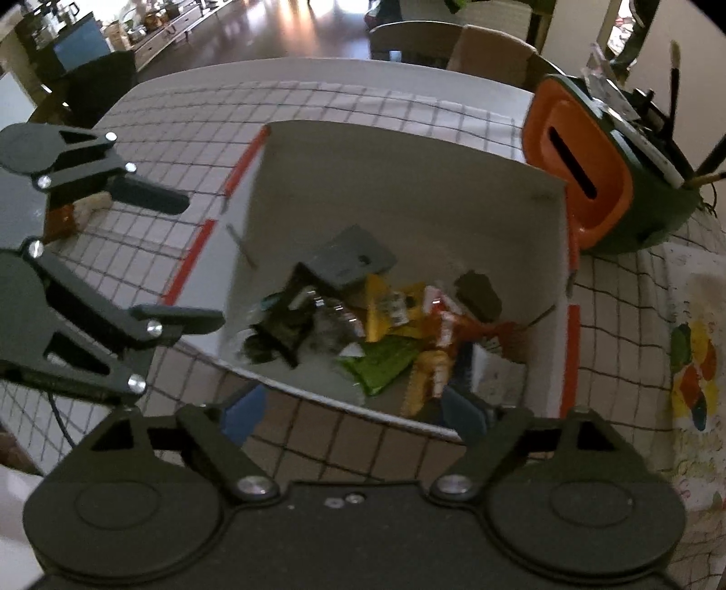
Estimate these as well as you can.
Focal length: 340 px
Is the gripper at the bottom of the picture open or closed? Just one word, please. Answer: Open
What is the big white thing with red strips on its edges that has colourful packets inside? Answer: It is an open box holding an assortment of small wrapped items.
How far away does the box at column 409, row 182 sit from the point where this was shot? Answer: about 29.9 centimetres
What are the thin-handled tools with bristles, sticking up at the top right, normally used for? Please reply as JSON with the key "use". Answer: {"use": "painting"}
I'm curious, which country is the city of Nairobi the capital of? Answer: Nairobi is the capital of Kenya.
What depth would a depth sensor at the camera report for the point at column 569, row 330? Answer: about 19.2 centimetres
